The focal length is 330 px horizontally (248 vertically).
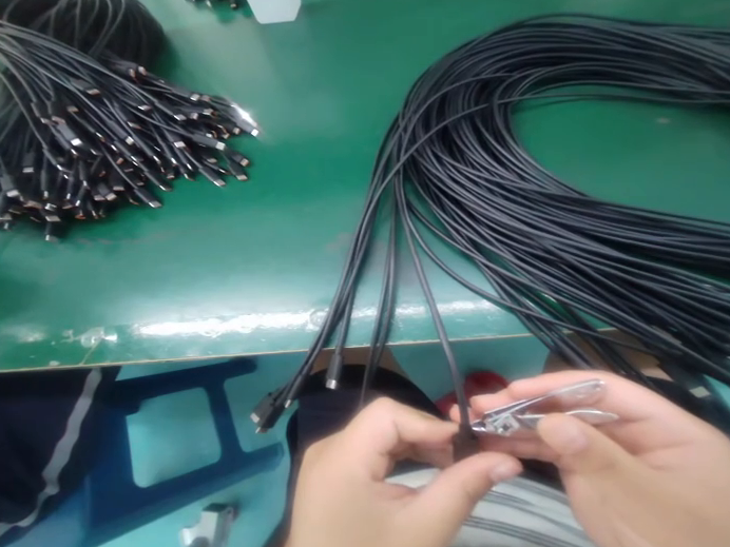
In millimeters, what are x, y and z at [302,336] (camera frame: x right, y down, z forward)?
(-44, 59, 241)

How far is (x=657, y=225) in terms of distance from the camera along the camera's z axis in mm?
201

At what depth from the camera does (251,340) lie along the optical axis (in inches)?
9.74

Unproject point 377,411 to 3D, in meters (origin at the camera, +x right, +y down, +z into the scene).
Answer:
(0.006, 0.082, 0.152)

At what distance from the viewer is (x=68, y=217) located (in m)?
0.318

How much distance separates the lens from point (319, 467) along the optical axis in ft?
0.473

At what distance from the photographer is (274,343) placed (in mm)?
243

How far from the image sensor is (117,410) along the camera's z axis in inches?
22.63

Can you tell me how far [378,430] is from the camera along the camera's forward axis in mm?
146

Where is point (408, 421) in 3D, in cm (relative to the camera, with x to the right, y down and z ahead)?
(2.0, 8.6, 14.9)

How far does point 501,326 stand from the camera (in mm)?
217

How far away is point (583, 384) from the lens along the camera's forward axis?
13.9cm
